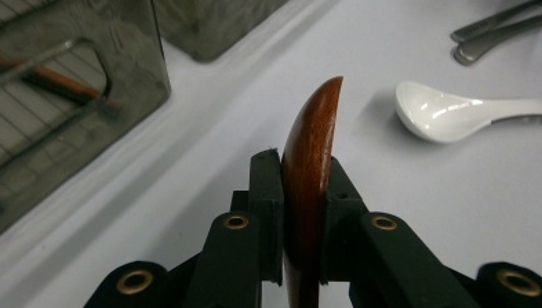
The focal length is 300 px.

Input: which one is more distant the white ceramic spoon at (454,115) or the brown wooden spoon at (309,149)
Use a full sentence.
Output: Comparing how far the white ceramic spoon at (454,115) and the brown wooden spoon at (309,149) are from the camera, the farther is the white ceramic spoon.
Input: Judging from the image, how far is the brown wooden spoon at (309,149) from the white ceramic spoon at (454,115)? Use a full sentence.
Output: The estimated distance from the white ceramic spoon at (454,115) to the brown wooden spoon at (309,149) is 14.4 cm.
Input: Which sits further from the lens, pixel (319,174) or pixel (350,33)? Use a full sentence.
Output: Comparing how far pixel (350,33) and pixel (319,174) are from the camera, the farther is pixel (350,33).
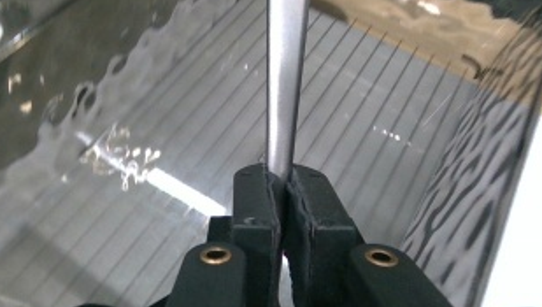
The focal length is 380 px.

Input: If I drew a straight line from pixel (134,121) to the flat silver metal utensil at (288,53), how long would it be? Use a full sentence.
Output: The 3D distance between pixel (134,121) and the flat silver metal utensil at (288,53) comes to 12.7 cm.
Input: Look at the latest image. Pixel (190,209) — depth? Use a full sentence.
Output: The estimated depth of pixel (190,209) from the camera is 17.2 cm.
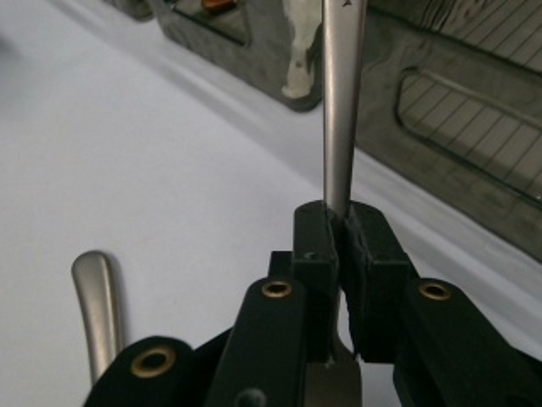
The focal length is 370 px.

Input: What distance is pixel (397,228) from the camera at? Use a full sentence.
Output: The distance from the camera to pixel (397,228) comes out to 16.2 cm.
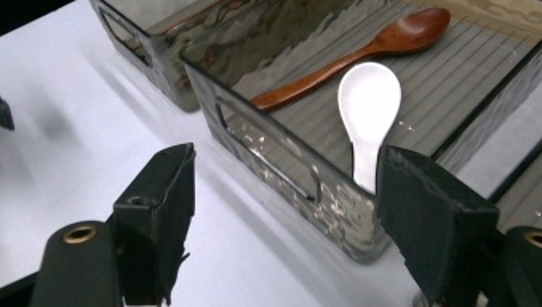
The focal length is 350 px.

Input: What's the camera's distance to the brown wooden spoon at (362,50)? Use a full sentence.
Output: The z-distance from the camera to the brown wooden spoon at (362,50) is 28.7 cm.
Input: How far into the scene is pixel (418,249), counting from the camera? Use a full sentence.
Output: The depth of pixel (418,249) is 8.3 cm.
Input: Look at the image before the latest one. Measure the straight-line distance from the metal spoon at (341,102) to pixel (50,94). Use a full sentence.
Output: From the metal spoon at (341,102) to pixel (50,94) it is 25.4 cm.
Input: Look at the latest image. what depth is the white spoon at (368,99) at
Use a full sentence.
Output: Measured from the camera, the white spoon at (368,99) is 24.6 cm away.
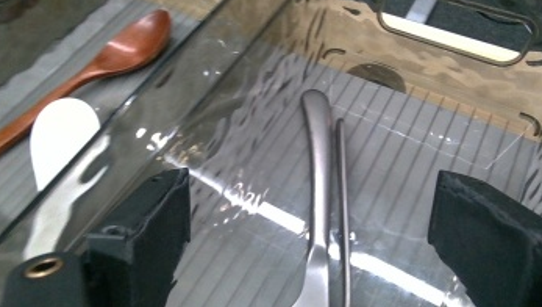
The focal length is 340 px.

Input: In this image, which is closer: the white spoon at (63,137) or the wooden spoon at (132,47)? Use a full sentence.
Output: Of the white spoon at (63,137) and the wooden spoon at (132,47), the lower depth value goes to the white spoon.
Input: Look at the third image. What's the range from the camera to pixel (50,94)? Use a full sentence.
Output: The estimated depth of pixel (50,94) from the camera is 26.7 cm.
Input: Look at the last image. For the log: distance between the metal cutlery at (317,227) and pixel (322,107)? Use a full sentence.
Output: Between the metal cutlery at (317,227) and pixel (322,107), the distance is 8.2 cm.
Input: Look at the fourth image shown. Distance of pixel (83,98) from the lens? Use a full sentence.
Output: In camera coordinates, pixel (83,98) has a depth of 31.7 cm.
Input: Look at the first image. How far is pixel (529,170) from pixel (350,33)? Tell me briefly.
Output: Straight-line distance, pixel (529,170) to pixel (350,33): 14.5 cm.
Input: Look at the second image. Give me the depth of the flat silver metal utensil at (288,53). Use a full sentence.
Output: The flat silver metal utensil at (288,53) lies at roughly 8.6 cm from the camera.
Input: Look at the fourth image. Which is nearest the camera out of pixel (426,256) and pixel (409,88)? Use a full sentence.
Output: Out of pixel (426,256) and pixel (409,88), closest to the camera is pixel (426,256).
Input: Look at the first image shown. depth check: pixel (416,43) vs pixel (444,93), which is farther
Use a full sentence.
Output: Of the two, pixel (416,43) and pixel (444,93), the farther is pixel (416,43).
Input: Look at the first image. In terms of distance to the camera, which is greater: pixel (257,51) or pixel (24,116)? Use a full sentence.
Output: Looking at pixel (257,51) and pixel (24,116), the one further back is pixel (257,51).
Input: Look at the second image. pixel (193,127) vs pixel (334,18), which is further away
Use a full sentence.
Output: Measured from the camera, the farther of pixel (193,127) and pixel (334,18) is pixel (334,18).
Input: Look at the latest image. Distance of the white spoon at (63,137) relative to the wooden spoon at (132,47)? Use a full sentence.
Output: Taking depth into account, the wooden spoon at (132,47) and the white spoon at (63,137) are 8.0 cm apart.
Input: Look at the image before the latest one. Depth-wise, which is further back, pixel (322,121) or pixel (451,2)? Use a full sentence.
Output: Between pixel (322,121) and pixel (451,2), the more distant from the lens is pixel (451,2).
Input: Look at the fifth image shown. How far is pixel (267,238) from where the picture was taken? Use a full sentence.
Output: The distance from the camera to pixel (267,238) comes out to 18.4 cm.
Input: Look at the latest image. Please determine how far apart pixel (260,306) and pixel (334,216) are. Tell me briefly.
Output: Straight-line distance, pixel (260,306) to pixel (334,216): 6.2 cm.
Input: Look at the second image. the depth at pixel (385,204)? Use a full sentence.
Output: The depth of pixel (385,204) is 18.6 cm.
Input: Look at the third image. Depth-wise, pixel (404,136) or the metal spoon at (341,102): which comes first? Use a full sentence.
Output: Out of pixel (404,136) and the metal spoon at (341,102), closest to the camera is the metal spoon at (341,102).
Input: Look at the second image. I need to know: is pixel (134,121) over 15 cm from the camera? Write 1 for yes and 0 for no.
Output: 1
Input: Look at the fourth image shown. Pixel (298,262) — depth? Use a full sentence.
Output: From the lens, pixel (298,262) is about 20.1 cm away.
